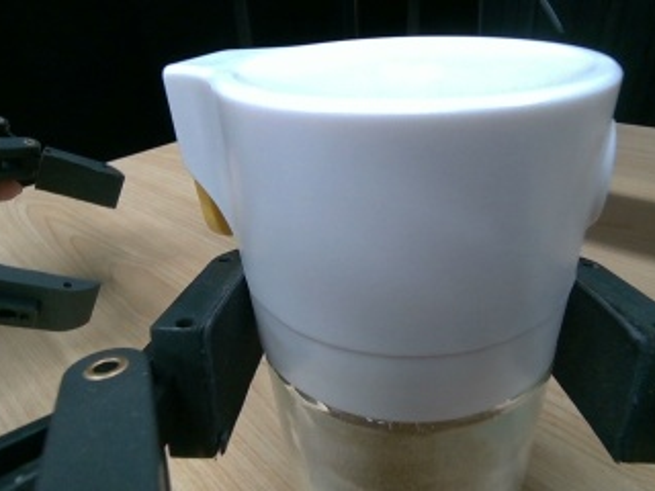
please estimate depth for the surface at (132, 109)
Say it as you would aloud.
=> ninety-two centimetres
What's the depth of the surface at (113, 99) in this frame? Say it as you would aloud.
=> ninety centimetres
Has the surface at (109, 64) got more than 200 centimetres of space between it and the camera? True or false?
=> false
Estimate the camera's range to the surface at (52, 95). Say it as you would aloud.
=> eighty-three centimetres
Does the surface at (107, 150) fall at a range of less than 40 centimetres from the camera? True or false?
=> false
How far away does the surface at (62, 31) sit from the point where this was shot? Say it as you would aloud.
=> eighty-one centimetres
